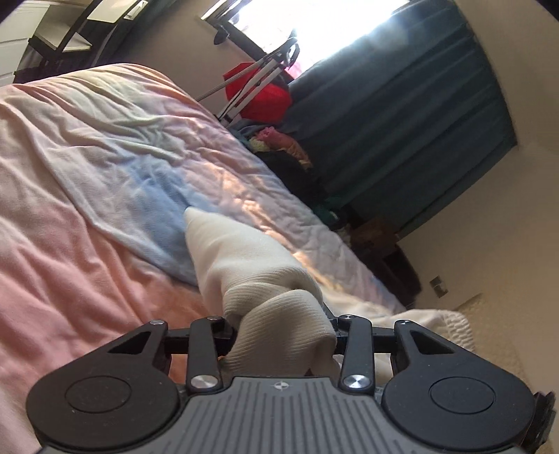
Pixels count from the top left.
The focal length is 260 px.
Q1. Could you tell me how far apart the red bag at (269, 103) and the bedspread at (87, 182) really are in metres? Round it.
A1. approx. 1.3 m

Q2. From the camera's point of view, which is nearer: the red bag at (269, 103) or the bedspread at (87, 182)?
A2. the bedspread

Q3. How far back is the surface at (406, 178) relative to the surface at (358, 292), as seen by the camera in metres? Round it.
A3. approx. 1.0 m

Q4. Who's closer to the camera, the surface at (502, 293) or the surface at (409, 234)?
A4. the surface at (502, 293)

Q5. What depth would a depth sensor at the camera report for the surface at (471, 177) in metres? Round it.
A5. approx. 1.8 m

